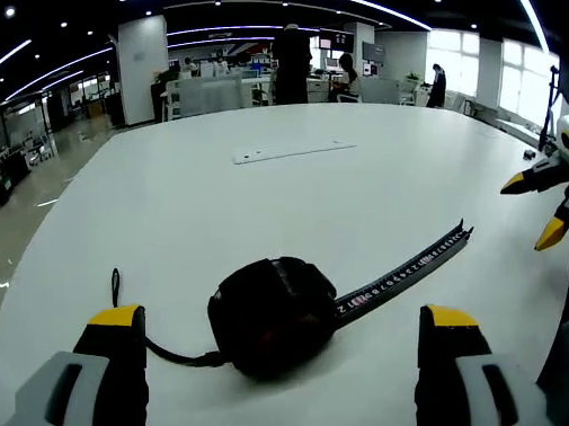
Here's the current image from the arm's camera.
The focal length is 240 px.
The distance between the lens and the surface at (304, 258) is twenty-six centimetres.
From where the picture was taken, the surface at (350, 179) is about forty-one centimetres away.
The camera is separated from the surface at (206, 37) by four hundred ninety-four centimetres.
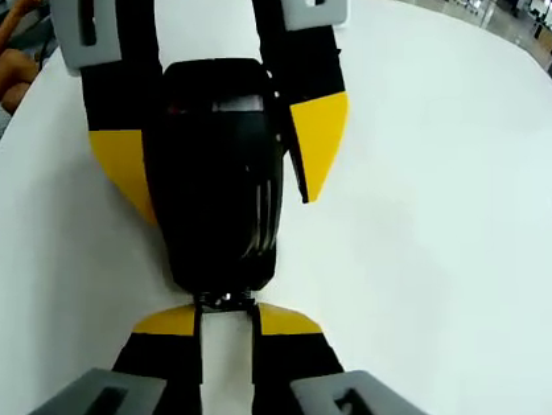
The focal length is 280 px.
The distance between the lens and the surface at (153, 298) is thirteen centimetres.
From where the picture was taken, the surface at (110, 142) is about eight centimetres away.
The camera is separated from the surface at (272, 274) by twelve centimetres.
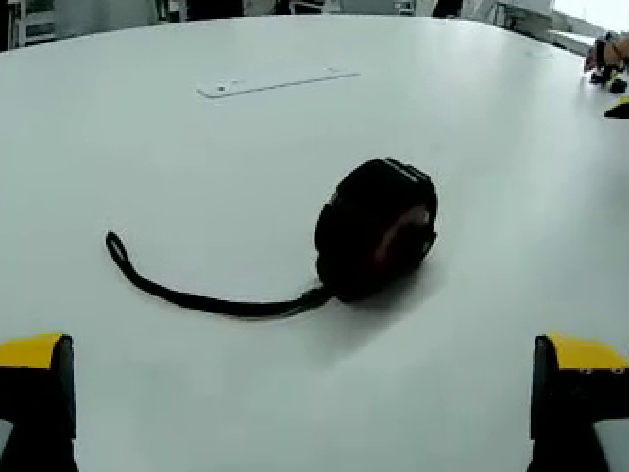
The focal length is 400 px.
The distance between the lens and the surface at (427, 157) is forty-five centimetres.
From where the picture was taken, the surface at (95, 150) is about thirty-nine centimetres away.
The camera is separated from the surface at (82, 99) by forty-nine centimetres.
